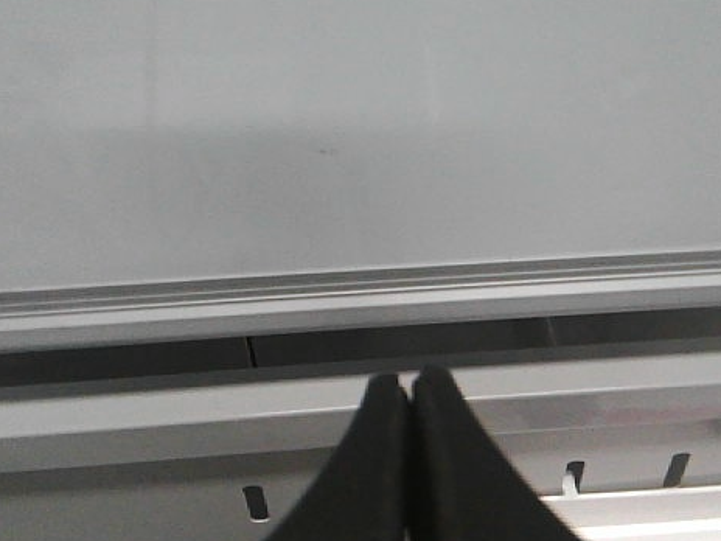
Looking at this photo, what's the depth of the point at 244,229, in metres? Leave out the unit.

0.207

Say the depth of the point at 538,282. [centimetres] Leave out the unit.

22.1

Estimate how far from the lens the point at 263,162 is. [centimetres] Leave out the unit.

19.2

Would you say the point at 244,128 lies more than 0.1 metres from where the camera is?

yes

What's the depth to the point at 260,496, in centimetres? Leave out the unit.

29.9

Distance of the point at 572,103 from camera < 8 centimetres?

no

